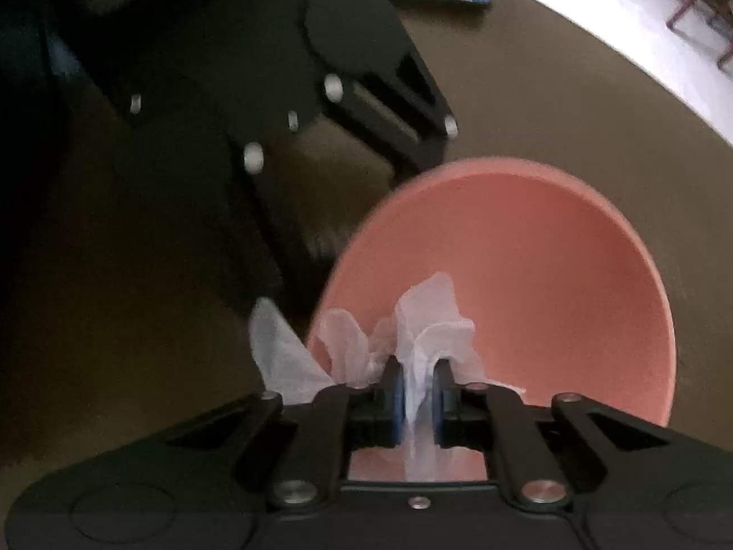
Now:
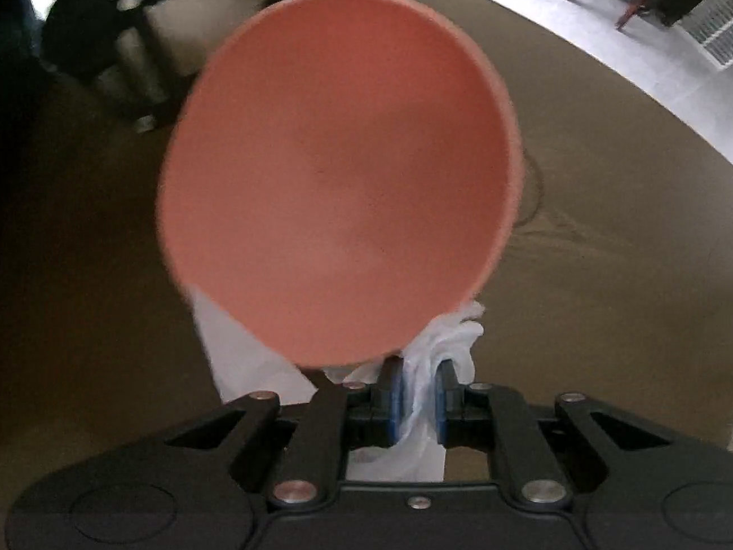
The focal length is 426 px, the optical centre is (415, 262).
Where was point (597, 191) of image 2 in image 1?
[694, 309]
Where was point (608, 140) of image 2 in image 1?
[714, 247]
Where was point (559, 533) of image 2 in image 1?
on the gripper
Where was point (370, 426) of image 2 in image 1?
on the gripper
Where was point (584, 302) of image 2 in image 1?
hidden
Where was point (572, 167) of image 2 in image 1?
[673, 282]
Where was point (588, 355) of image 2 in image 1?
hidden
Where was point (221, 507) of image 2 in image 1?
on the gripper
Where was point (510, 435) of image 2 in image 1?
on the gripper
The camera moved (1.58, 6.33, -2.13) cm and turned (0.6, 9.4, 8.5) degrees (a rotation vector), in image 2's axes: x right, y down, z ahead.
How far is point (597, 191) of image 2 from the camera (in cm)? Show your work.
In image 1: (694, 309)
Lens distortion: too large to triangulate
Depth ~ 29.7 cm
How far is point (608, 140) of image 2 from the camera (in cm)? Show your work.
In image 1: (714, 247)
Lens distortion: too large to triangulate
Depth ~ 32.0 cm
